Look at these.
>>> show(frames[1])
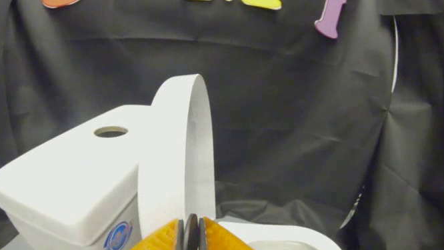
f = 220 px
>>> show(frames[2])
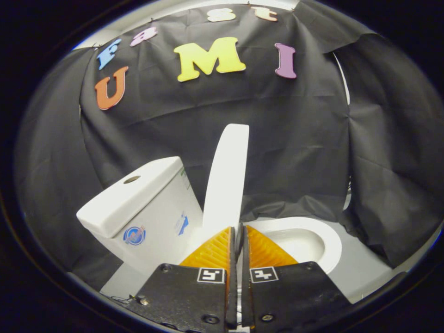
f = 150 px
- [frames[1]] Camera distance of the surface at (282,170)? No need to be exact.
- 108 cm or so.
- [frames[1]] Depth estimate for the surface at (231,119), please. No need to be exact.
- 97 cm or so.
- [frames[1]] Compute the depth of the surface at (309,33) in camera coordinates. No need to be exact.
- 85 cm.
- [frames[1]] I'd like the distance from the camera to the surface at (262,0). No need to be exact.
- It's 76 cm away.
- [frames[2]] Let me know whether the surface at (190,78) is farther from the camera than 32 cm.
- yes
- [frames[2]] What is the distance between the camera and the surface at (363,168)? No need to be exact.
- Depth: 57 cm.
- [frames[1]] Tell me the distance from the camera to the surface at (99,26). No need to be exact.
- Depth: 73 cm.
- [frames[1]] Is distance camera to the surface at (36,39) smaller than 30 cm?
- no
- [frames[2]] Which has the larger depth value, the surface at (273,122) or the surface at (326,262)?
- Probably the surface at (273,122).
